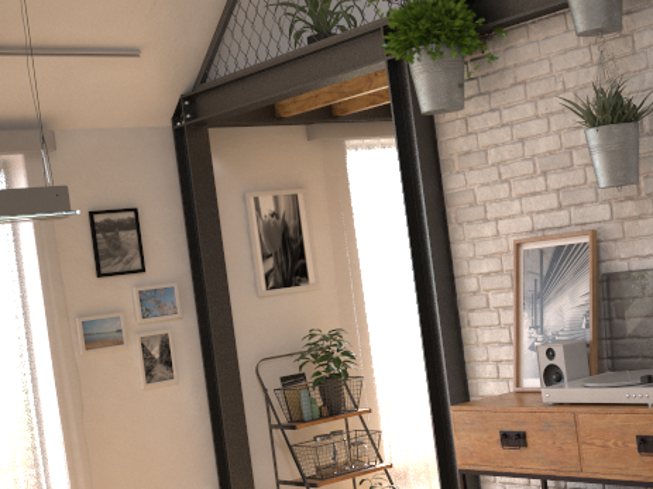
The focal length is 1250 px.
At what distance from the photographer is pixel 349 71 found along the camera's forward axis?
5.43 meters

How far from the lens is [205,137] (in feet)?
21.8

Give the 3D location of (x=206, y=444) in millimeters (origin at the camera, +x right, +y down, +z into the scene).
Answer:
(-628, 1059, 6685)

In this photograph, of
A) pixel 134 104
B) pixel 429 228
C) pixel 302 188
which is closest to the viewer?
pixel 429 228

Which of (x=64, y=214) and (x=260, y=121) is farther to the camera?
(x=260, y=121)

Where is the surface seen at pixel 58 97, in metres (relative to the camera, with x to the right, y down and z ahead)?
(-1.28, -0.71, 6.22)

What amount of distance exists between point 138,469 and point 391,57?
260 centimetres

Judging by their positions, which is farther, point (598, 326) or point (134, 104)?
point (134, 104)

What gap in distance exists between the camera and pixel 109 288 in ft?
21.2

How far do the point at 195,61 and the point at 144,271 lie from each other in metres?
1.10

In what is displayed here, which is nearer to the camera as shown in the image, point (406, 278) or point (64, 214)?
point (64, 214)

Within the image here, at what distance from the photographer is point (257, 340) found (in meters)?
6.92

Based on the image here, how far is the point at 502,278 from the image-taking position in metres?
4.91

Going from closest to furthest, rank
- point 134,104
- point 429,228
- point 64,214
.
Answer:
1. point 64,214
2. point 429,228
3. point 134,104

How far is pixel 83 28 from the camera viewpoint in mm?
5979

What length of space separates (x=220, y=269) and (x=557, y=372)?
2677mm

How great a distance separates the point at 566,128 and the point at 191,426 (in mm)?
2960

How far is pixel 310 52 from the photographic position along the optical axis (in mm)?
5669

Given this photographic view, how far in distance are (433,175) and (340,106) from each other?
2.10 metres

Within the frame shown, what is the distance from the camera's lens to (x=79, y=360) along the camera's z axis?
20.8ft

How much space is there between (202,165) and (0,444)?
5.63 ft

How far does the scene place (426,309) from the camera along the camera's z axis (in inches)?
206

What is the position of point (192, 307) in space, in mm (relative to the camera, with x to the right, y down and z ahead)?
(-701, 337, 6713)
